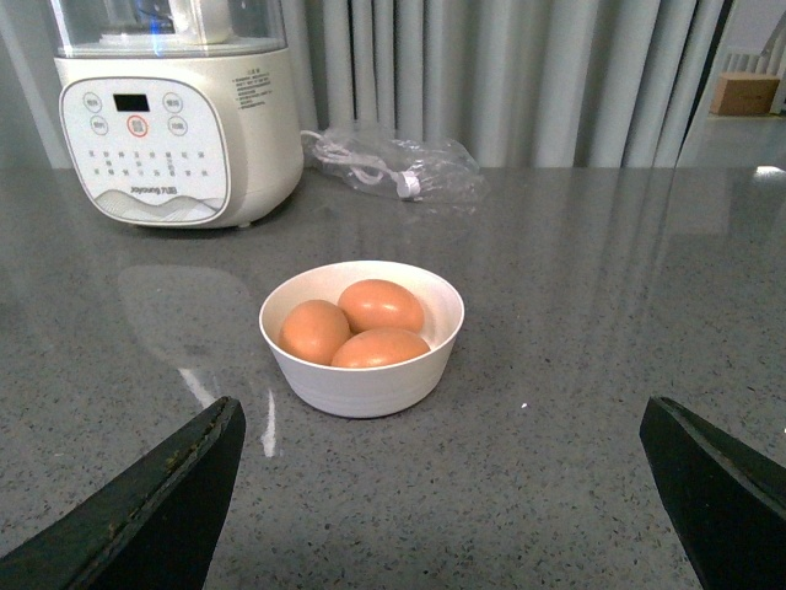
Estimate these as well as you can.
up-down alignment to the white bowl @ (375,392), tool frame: down by 10 cm
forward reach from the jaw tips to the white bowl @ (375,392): 12 cm
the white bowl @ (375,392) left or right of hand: left
